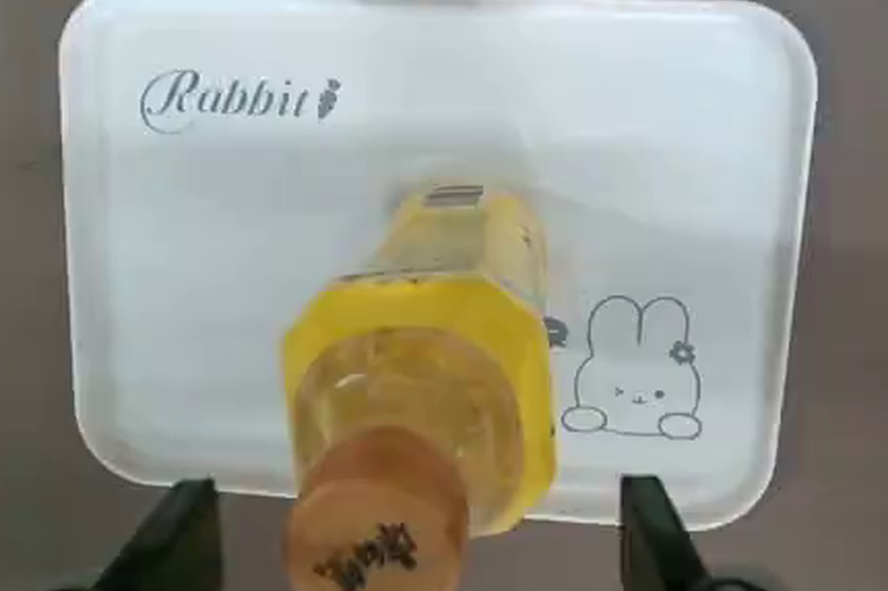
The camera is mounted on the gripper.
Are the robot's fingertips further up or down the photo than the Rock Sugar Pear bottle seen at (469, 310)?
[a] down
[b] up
a
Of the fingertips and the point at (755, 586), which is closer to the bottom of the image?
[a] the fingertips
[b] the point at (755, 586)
b
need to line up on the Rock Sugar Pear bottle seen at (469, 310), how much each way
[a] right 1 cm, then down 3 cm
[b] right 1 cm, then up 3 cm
b
